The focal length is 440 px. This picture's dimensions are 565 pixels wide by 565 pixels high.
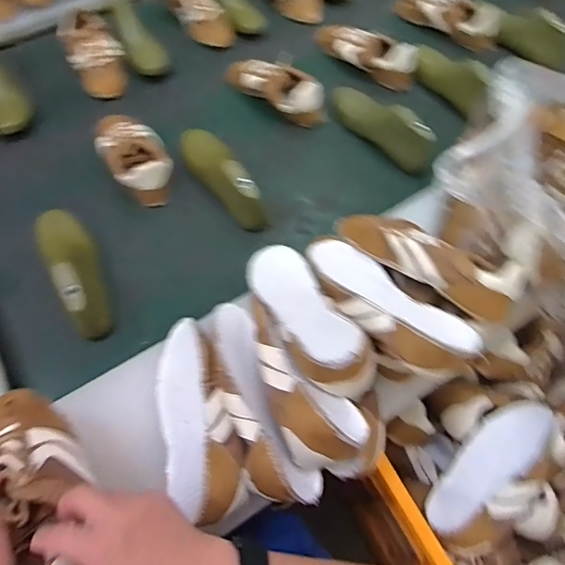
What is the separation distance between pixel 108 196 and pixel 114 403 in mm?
373

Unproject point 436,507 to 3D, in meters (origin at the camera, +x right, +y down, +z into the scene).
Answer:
(0.214, 0.312, 0.612)

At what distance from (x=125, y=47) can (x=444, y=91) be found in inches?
26.52

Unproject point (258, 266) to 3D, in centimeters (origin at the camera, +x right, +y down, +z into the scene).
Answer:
(-3.1, -2.0, 56.3)

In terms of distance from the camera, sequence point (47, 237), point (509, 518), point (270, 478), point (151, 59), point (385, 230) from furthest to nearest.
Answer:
point (151, 59)
point (47, 237)
point (509, 518)
point (385, 230)
point (270, 478)

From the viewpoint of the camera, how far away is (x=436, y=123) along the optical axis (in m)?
0.906

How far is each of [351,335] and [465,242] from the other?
9.44 inches

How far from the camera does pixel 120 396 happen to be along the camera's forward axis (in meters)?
0.546

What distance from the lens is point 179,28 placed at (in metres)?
0.997

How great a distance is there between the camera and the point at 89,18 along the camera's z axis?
0.932 meters

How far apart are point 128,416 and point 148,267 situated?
28.6cm

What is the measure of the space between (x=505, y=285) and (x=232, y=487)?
0.368m

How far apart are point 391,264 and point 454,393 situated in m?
0.329

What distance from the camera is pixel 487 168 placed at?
52.1cm

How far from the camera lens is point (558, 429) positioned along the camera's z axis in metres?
0.649

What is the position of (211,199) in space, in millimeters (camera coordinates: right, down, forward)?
(-121, -141, 749)

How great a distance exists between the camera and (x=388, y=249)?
534 millimetres

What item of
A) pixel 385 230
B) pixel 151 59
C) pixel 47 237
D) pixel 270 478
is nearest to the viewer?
pixel 270 478

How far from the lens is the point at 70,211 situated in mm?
738

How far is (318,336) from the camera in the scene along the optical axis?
46.9cm

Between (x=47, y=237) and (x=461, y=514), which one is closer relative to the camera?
(x=461, y=514)

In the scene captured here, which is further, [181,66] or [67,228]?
[181,66]

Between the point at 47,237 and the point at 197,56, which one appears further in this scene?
the point at 197,56
